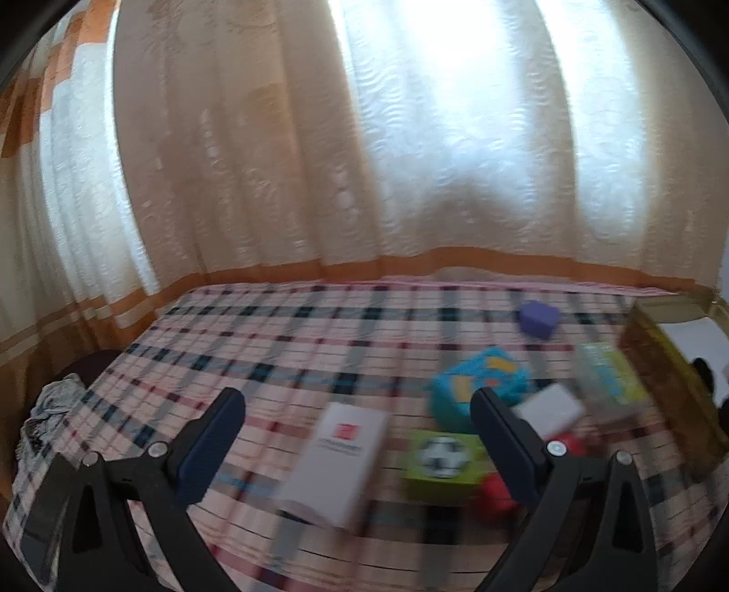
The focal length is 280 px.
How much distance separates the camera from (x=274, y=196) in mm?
342

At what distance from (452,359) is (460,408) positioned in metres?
0.086

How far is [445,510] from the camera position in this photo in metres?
0.121

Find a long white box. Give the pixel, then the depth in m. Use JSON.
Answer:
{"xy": [335, 465], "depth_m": 0.134}

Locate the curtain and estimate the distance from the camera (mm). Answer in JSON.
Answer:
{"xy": [283, 150], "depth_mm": 300}

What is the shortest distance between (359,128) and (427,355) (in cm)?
24.8

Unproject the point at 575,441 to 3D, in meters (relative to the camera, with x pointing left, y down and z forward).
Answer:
(-0.124, 0.073, 0.109)

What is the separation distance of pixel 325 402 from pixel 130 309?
1.835 ft

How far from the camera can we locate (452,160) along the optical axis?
298 millimetres

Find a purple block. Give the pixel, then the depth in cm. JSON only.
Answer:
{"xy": [539, 320], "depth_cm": 22.7}

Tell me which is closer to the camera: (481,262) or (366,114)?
(366,114)

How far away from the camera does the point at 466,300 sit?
0.305 m

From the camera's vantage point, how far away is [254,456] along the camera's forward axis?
16.8 centimetres

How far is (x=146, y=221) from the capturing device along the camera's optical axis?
1.193 ft

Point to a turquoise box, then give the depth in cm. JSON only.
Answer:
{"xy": [453, 402], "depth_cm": 15.3}

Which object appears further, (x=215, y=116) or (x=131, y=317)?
(x=131, y=317)

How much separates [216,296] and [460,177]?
40.1cm

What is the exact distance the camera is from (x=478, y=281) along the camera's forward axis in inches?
13.83

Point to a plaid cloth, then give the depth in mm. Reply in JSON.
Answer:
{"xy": [274, 346], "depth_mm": 278}

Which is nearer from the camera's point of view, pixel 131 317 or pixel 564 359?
pixel 564 359

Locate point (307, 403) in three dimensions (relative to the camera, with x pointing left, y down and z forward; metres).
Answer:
(0.038, 0.072, 0.208)

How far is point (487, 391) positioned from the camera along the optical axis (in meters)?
0.098
